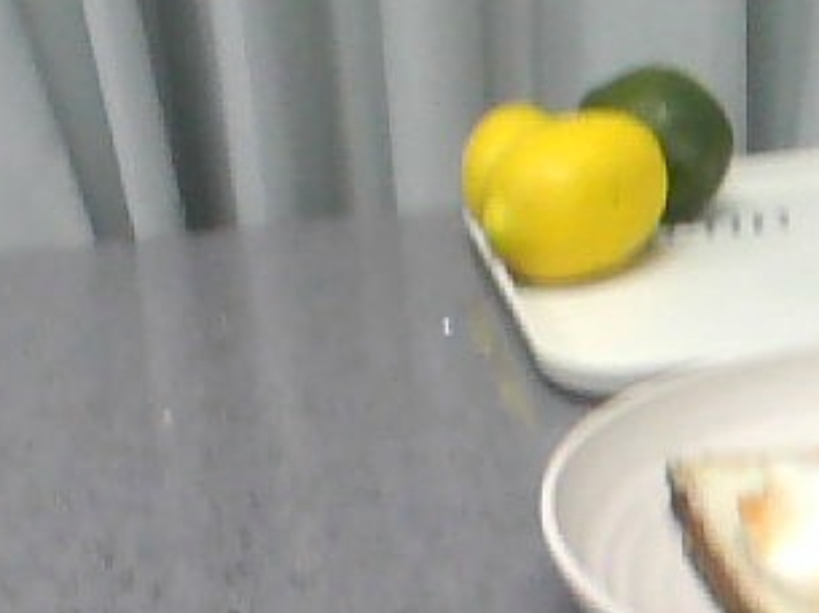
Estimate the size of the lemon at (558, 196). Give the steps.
Real size ≈ 7.3 cm
Edges: (484, 196), (667, 196)
Apparent size = 667 - 484 = 183 px
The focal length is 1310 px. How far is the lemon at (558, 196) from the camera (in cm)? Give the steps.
Depth = focal length * real size / apparent size = 1310 * 7.3 / 183 = 52.3 cm
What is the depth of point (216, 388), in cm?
47.2
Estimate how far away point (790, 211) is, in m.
0.596
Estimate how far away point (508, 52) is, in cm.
68.2
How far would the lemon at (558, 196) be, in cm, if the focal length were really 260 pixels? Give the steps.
Depth = focal length * real size / apparent size = 260 * 7.3 / 183 = 10.4 cm
